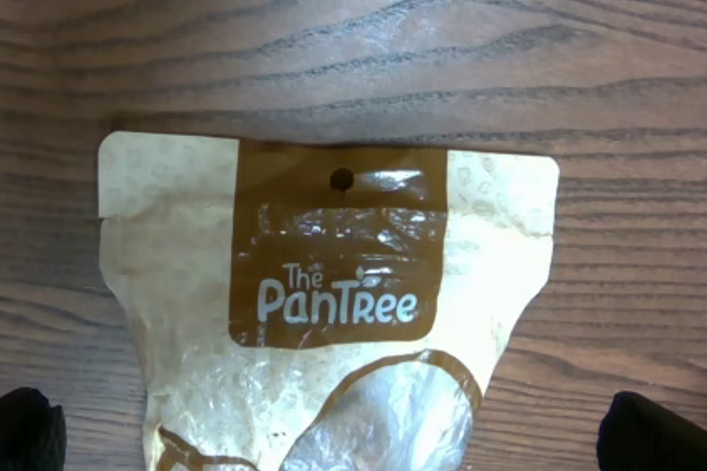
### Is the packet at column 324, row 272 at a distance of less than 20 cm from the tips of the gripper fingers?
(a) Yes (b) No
a

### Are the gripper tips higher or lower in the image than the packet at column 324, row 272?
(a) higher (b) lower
b

